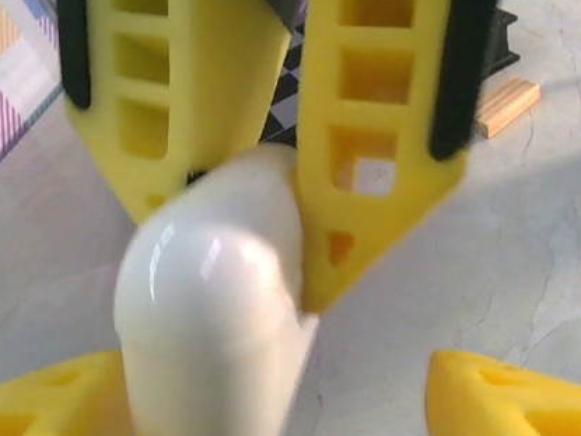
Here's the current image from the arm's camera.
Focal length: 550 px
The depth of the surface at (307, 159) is 83 millimeters.
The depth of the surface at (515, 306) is 325 millimeters.
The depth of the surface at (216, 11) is 92 millimeters.
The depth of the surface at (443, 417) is 87 millimeters.
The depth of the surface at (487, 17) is 69 millimeters.
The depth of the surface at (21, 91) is 735 millimeters.
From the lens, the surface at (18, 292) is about 473 millimeters away.
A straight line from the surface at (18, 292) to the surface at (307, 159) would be 462 millimeters long.
